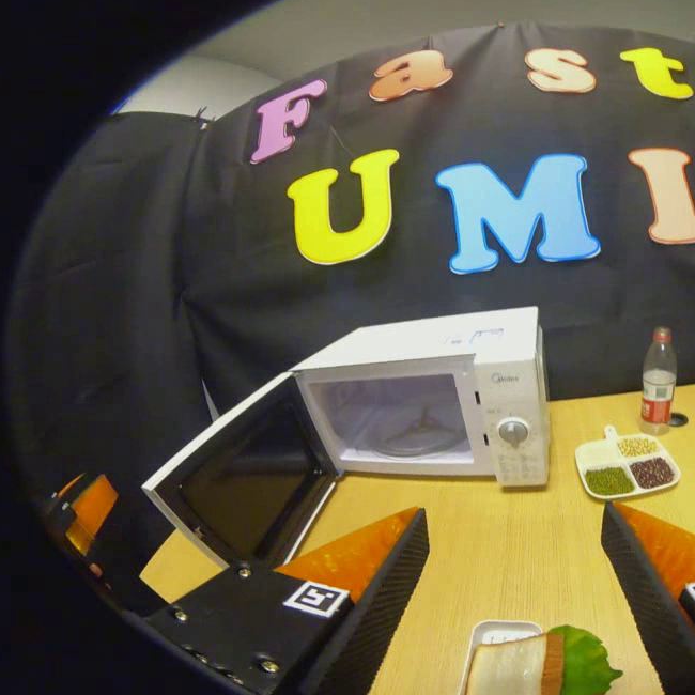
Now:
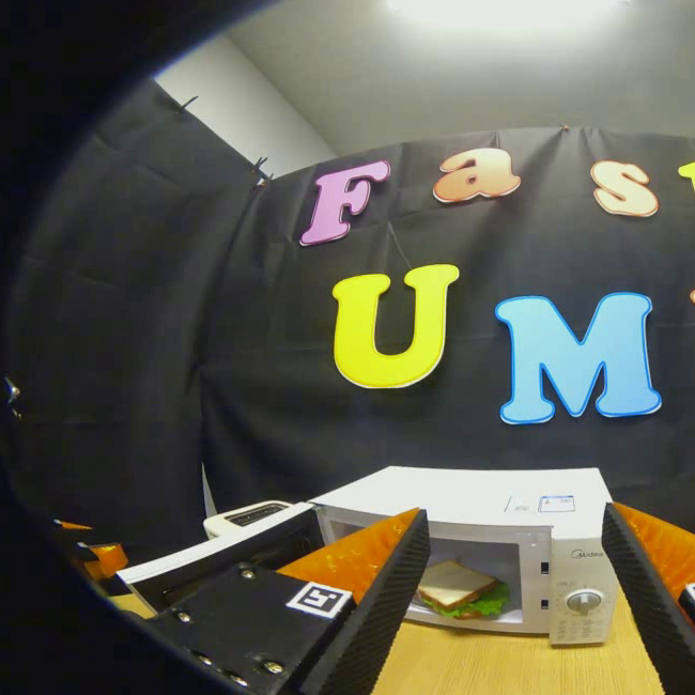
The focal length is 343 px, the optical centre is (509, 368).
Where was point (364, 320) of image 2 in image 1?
[318, 208]
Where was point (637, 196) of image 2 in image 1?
[574, 75]
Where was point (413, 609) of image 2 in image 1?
[391, 448]
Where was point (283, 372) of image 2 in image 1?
[257, 273]
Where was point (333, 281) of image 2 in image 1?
[285, 185]
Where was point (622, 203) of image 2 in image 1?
[558, 82]
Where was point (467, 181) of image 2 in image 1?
[401, 80]
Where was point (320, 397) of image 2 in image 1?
[289, 284]
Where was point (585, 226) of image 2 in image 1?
[519, 103]
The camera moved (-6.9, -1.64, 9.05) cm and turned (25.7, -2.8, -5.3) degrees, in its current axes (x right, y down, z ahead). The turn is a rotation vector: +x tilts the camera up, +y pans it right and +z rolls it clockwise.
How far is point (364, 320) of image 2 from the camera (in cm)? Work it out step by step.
Match in image 1: (318, 208)
Lens distortion: too large to triangulate
Depth by eye ≈ 72.2 cm
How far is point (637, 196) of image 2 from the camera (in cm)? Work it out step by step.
Match in image 1: (574, 75)
Lens distortion: too large to triangulate
Depth by eye ≈ 74.1 cm
